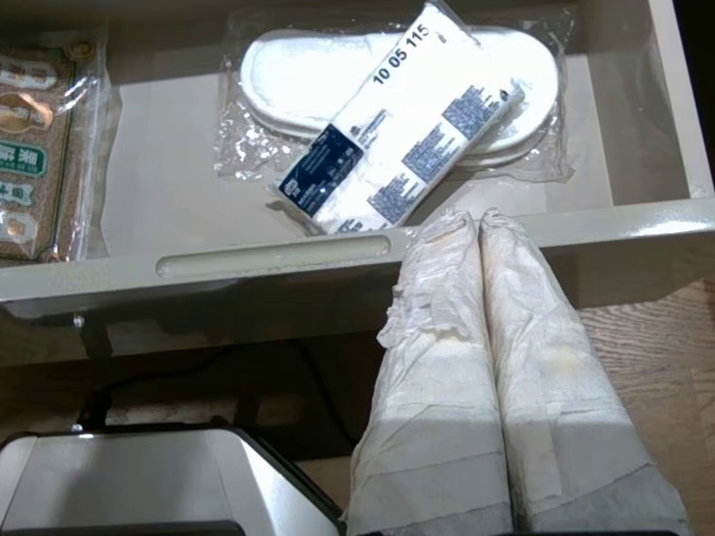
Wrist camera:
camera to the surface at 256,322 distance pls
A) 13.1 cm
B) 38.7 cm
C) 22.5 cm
B
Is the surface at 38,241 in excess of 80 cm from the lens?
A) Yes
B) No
B
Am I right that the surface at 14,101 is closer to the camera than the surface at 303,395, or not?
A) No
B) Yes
B
